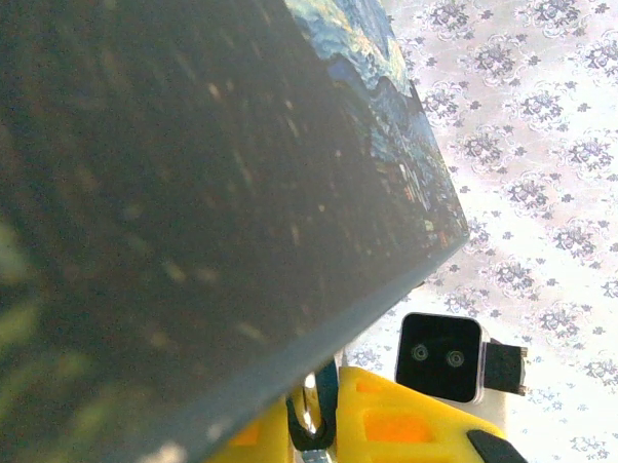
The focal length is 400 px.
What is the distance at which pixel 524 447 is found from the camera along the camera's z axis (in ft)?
1.95

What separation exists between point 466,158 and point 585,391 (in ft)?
1.19

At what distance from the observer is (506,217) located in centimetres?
55.4

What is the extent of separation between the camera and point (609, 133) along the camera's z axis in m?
0.50

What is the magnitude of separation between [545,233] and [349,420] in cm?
56.9

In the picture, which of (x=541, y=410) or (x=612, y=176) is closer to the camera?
(x=612, y=176)

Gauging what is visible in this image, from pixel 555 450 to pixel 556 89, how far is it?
0.50 m

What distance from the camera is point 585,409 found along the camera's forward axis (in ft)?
1.83

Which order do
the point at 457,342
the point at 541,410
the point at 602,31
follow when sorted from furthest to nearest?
the point at 541,410 → the point at 602,31 → the point at 457,342

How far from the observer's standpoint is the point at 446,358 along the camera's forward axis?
0.18 m

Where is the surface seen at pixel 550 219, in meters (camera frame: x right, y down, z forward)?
(0.321, -0.016, 0.537)

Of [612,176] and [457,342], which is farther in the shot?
[612,176]

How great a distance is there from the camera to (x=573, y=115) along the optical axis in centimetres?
50.9

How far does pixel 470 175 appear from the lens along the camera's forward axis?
56.1 cm

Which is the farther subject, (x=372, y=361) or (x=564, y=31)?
(x=372, y=361)

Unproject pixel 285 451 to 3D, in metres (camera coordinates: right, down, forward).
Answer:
(-0.004, 0.033, 0.061)

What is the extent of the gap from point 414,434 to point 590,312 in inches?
23.55

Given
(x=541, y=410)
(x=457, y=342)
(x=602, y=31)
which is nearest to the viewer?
(x=457, y=342)

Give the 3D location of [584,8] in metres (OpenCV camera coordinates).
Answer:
(0.333, -0.269, 0.492)

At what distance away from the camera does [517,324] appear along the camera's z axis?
579 mm

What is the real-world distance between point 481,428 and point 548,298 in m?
0.58

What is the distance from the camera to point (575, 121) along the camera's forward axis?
509mm

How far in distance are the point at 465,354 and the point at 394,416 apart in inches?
4.90
